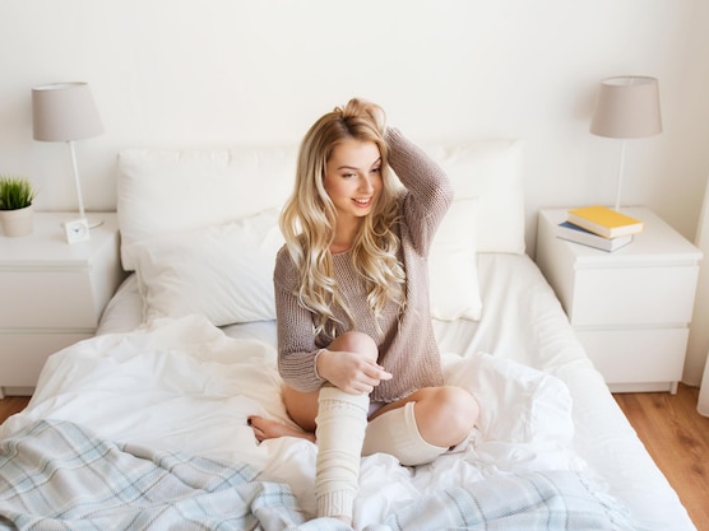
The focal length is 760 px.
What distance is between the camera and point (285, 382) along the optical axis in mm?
1788

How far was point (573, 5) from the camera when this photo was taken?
2510 millimetres

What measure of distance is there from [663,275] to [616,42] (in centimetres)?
81

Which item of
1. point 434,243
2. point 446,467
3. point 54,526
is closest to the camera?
point 54,526

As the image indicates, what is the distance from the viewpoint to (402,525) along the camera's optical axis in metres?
1.37

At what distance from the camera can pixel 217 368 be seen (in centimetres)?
194

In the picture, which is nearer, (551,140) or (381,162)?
(381,162)

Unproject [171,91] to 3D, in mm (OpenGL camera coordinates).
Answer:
(-633, 604, -2618)

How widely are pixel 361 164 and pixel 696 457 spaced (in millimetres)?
1408

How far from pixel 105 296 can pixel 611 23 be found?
75.5 inches

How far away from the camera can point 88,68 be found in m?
2.60

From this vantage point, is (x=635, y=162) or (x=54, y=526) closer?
(x=54, y=526)

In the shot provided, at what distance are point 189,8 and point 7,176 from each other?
918 mm

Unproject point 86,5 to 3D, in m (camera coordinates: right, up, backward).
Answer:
(-0.89, 0.87, -2.52)

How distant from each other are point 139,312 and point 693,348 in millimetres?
1829

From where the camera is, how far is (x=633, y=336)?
2.42 meters

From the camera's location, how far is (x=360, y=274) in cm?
169

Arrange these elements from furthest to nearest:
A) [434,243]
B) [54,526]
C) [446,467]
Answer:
1. [434,243]
2. [446,467]
3. [54,526]

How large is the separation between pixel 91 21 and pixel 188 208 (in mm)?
716

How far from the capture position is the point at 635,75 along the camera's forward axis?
257cm

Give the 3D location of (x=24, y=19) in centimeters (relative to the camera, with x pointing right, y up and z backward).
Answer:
(-111, 83, -255)

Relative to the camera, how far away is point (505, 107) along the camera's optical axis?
2630mm

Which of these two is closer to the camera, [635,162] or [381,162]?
[381,162]
